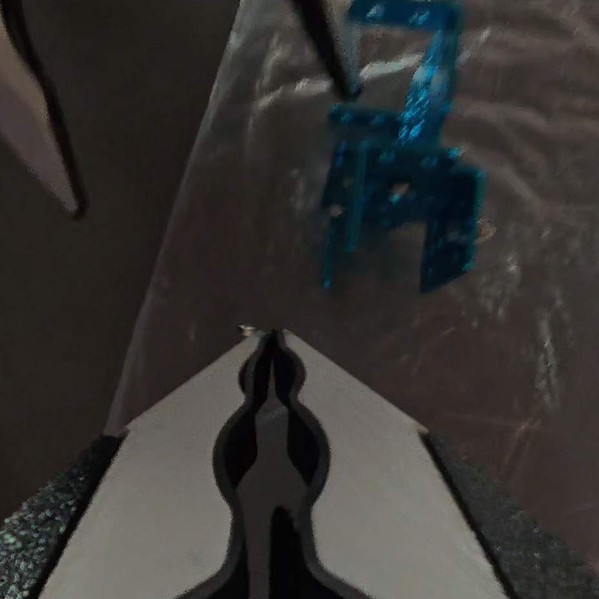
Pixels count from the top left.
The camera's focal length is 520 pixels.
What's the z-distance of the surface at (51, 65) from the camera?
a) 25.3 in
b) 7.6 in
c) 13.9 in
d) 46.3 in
b)
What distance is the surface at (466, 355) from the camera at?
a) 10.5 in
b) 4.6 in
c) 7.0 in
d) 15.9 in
c)
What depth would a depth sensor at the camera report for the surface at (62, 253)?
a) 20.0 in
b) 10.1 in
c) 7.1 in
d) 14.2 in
c)
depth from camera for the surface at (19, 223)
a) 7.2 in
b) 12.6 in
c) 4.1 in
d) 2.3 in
a)
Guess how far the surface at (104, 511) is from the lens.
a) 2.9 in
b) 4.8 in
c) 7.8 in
a)
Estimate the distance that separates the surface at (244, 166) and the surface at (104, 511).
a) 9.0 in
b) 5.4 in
b)
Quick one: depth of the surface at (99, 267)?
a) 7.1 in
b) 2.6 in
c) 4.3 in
a)
